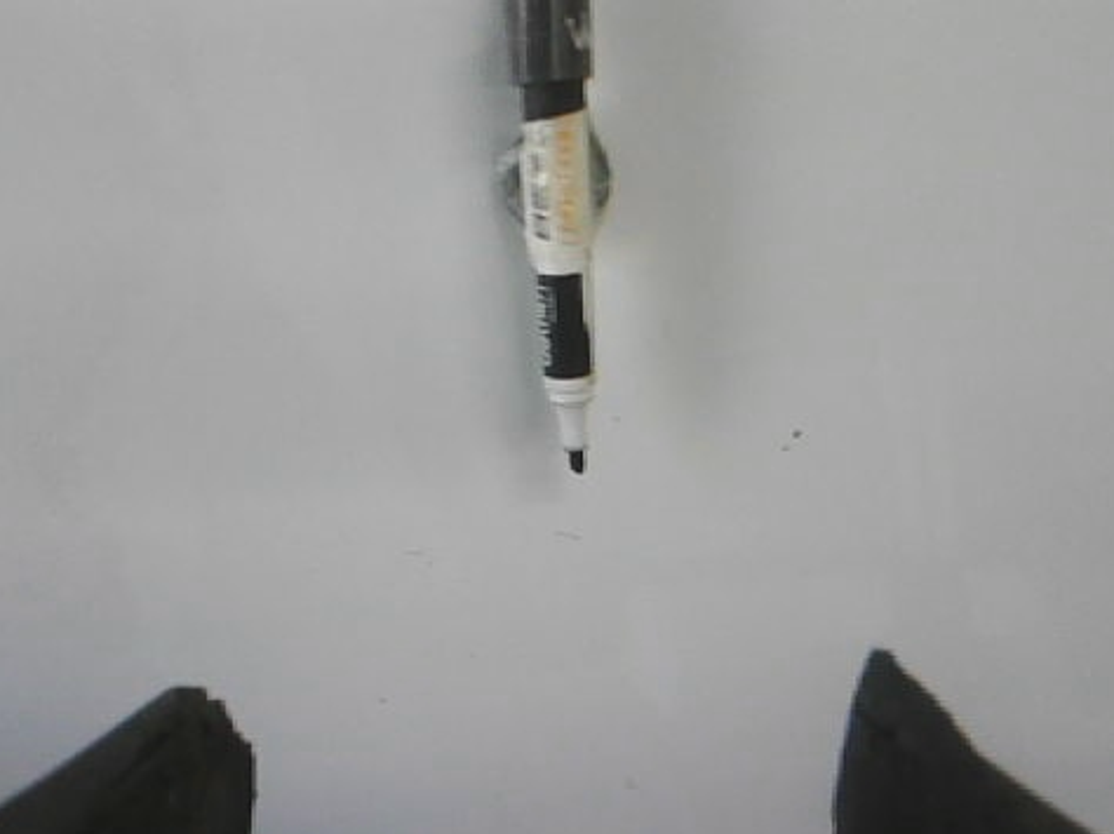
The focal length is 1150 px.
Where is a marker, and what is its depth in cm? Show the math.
Position in the image: (562, 257)
Opposite edges: (525, 238), (593, 234)
Span in pixels = sqrt((593 - 525)^2 + (238 - 234)^2) = 68 px
Real span ≈ 1.8 cm
Distance from the camera = focal length * real span / span in pixels = 1150 * 1.8 / 68 = 30.4 cm
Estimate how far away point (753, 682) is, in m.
0.38
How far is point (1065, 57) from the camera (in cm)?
31.1
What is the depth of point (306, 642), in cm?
37.3
